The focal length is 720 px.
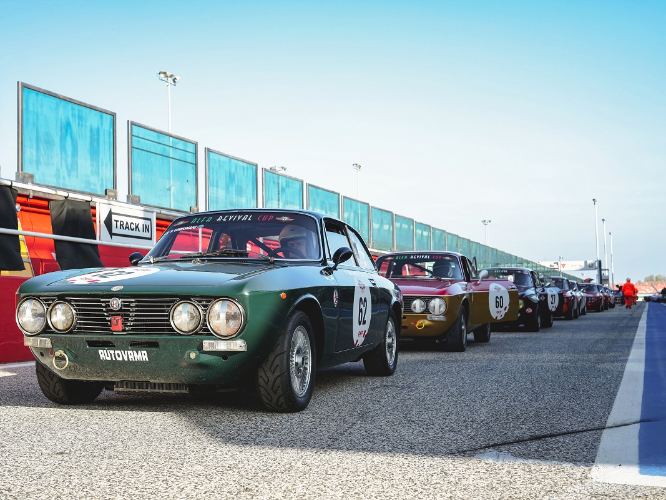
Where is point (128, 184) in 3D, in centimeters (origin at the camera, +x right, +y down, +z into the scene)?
(-377, -121, 1327)

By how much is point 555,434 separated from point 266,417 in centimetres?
189

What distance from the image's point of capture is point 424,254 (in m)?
11.4

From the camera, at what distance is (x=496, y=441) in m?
4.21

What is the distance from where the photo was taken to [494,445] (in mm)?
4088

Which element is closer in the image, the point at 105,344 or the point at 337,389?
the point at 105,344

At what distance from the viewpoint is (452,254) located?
452 inches

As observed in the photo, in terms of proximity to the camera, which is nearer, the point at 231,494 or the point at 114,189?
the point at 231,494

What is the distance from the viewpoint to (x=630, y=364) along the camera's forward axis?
27.7 feet

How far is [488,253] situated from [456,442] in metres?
39.8

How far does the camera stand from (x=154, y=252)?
20.2ft

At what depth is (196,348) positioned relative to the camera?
460cm

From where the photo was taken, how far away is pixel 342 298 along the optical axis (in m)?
6.03

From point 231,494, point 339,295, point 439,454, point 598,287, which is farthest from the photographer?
point 598,287

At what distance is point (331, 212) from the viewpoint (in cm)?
2244

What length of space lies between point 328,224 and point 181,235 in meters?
1.34

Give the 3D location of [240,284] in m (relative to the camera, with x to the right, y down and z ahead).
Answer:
(-0.60, 0.23, 4.69)

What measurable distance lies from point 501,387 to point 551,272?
6025cm

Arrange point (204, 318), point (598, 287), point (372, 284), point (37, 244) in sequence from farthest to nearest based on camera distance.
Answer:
point (598, 287) > point (37, 244) > point (372, 284) > point (204, 318)

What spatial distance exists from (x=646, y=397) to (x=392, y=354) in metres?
2.61

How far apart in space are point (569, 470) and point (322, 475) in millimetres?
1213

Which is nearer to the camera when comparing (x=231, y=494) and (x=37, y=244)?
(x=231, y=494)

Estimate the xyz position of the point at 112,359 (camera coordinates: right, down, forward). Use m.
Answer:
(-1.45, 0.71, 4.71)
